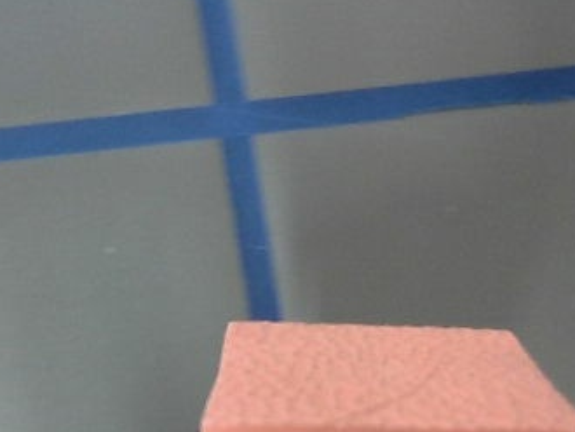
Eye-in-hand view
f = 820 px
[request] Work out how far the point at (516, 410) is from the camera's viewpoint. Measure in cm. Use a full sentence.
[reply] The point at (516, 410) has a depth from the camera of 13.0 centimetres.
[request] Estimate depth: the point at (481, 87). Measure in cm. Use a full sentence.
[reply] The distance from the camera to the point at (481, 87) comes out to 24.8 centimetres.
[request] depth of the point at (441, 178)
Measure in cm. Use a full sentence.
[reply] From where the picture was taken, the point at (441, 178) is about 25.0 centimetres away.
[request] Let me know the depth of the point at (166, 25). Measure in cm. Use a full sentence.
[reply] From the lens, the point at (166, 25) is about 25.2 centimetres away.
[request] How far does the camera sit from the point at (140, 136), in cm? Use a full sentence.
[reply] The point at (140, 136) sits 25.4 centimetres from the camera.
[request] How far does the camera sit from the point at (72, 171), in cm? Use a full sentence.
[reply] From the viewpoint of this photo, the point at (72, 171) is 25.5 centimetres away.
